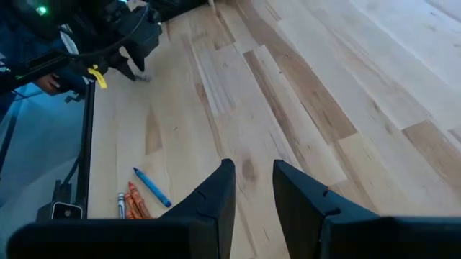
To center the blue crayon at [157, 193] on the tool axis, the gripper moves 4.8 inches to the left and 5.7 inches down.
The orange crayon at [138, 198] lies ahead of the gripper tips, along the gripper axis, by 7.1 inches.
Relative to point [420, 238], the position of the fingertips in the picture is higher.
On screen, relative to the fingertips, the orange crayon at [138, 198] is lower.
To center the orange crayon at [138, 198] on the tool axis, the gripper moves 5.9 inches to the left and 6.1 inches down.
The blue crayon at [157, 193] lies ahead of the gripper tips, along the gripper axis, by 7.1 inches.
